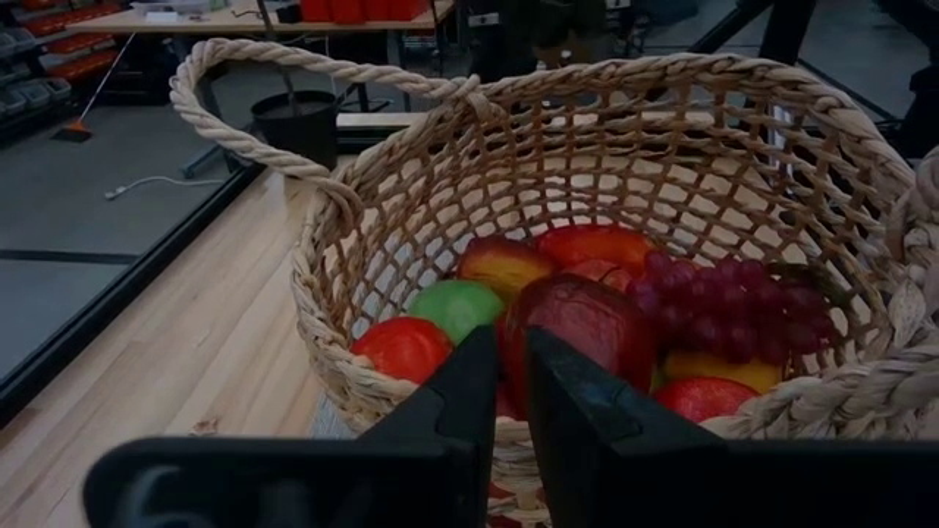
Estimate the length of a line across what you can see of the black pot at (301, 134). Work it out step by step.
Actual span ≈ 10.4 cm
Edge pixels: (258, 130), (336, 130)
Span in the image = 336 - 258 = 78 px
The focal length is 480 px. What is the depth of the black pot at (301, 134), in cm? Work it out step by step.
Depth = focal length * actual span / span in the image = 480 * 10.4 / 78 = 64.0 cm
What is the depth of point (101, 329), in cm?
44.8
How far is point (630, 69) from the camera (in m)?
0.285
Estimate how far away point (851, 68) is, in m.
3.657
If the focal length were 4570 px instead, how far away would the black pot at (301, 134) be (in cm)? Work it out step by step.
Depth = focal length * actual span / span in the image = 4570 * 10.4 / 78 = 609.3 cm
